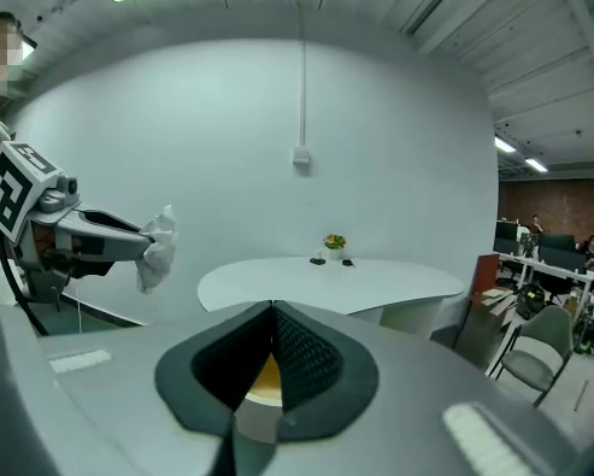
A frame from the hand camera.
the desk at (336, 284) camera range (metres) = 0.732
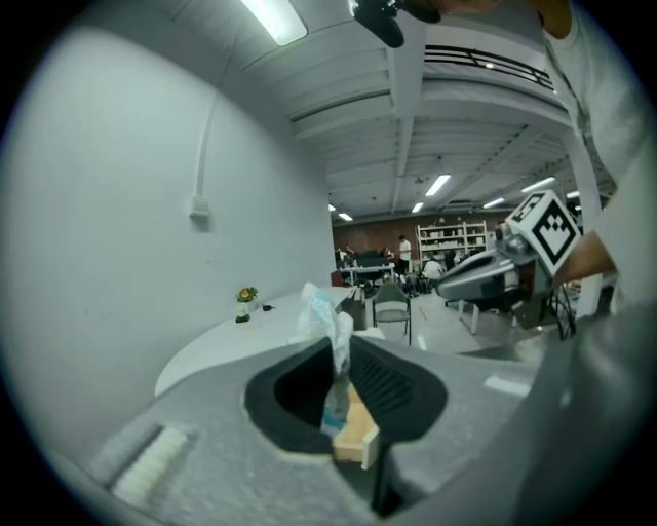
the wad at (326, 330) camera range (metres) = 0.105
